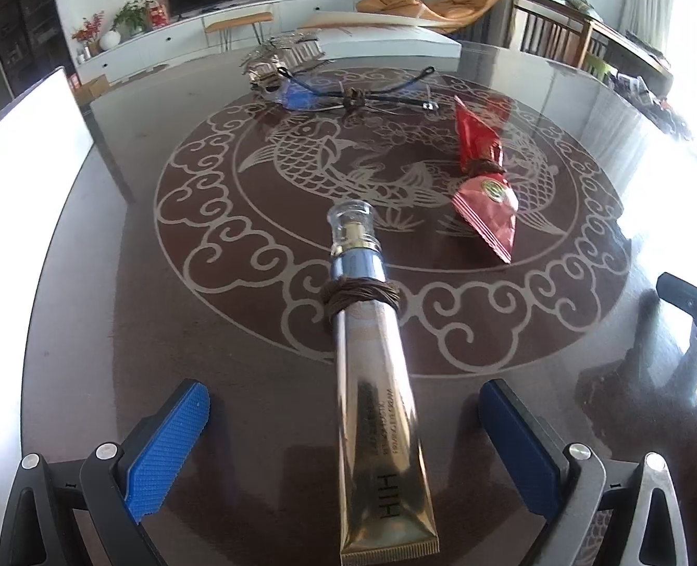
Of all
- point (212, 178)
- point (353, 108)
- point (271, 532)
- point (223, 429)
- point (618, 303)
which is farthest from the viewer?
point (353, 108)

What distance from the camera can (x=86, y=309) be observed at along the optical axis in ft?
0.447

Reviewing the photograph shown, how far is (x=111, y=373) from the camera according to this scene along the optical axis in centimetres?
11.7

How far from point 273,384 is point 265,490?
0.042 meters

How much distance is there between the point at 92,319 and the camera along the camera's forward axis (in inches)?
5.21

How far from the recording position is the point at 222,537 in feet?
0.276

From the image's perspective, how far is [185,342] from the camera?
0.128m

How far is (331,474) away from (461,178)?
185 mm

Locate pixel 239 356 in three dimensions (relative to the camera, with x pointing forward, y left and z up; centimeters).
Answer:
(12.6, 4.5, -3.1)

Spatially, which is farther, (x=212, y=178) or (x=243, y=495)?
(x=212, y=178)

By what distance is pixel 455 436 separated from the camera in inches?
4.28

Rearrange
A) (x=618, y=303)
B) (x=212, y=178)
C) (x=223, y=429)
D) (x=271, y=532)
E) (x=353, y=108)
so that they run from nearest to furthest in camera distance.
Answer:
(x=271, y=532), (x=223, y=429), (x=618, y=303), (x=212, y=178), (x=353, y=108)

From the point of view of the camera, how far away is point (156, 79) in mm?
353

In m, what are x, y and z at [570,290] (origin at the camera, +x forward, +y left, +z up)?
(0.148, -0.123, -0.003)

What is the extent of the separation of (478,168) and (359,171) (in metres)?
0.073

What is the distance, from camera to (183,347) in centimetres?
12.7

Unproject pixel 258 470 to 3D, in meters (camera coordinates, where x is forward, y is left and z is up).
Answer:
(0.101, 0.033, -0.069)

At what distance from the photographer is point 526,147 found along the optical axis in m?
0.230

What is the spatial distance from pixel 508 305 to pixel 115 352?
7.55 inches

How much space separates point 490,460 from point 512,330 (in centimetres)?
6.0

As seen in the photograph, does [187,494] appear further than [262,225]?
No

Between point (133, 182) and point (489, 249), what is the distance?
247mm

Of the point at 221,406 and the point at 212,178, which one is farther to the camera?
the point at 212,178
